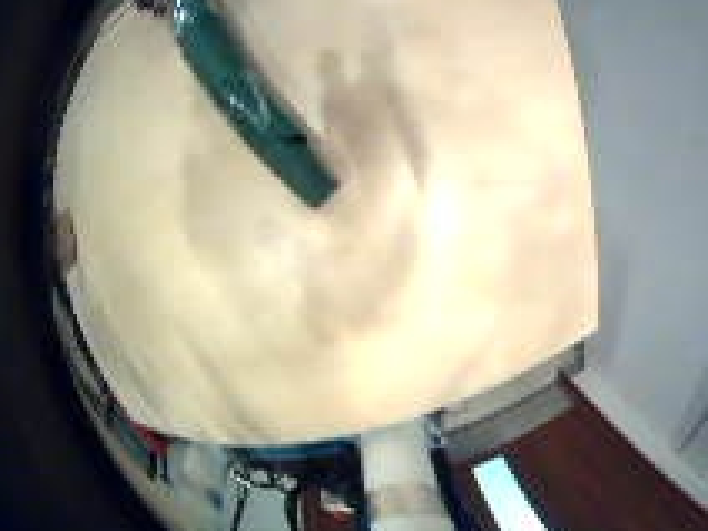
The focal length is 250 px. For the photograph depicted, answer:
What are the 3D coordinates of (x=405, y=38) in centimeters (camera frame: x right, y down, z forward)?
(2.0, -18.4, 16.0)

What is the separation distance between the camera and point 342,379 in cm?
29.4

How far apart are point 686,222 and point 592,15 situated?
59.7 centimetres

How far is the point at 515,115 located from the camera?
16.5 cm

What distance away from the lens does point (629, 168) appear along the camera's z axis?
0.347 metres

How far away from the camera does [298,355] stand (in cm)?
28.7

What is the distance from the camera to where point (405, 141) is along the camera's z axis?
192 millimetres

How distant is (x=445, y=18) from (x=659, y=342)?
45.02 inches

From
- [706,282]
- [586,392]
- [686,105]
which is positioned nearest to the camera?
[686,105]

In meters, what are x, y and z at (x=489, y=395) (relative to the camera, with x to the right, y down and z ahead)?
(0.601, 0.707, 1.124)

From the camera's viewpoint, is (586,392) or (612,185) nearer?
(612,185)

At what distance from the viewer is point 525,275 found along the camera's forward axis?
8.80 inches

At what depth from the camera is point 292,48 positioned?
17.9cm

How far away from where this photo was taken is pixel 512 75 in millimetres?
151

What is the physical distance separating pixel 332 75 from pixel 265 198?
0.115 meters

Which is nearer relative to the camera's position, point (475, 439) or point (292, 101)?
point (292, 101)

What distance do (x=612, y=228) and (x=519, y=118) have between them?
2.561 ft
